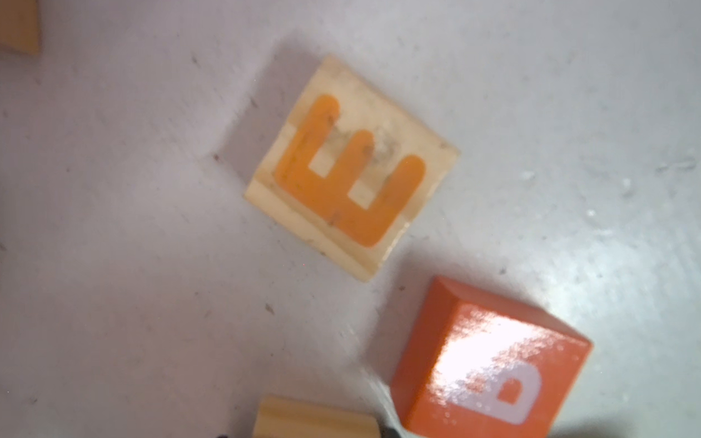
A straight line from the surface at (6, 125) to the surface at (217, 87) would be fifty-one millimetres long.
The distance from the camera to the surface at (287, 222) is seventy-four millimetres.
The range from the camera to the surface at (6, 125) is seventy-six millimetres.
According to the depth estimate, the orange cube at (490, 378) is eighty-one millimetres from the camera.
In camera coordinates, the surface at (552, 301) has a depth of ninety-five millimetres.
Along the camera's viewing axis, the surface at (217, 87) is eighty-one millimetres out.
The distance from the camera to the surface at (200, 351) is eighty-nine millimetres.
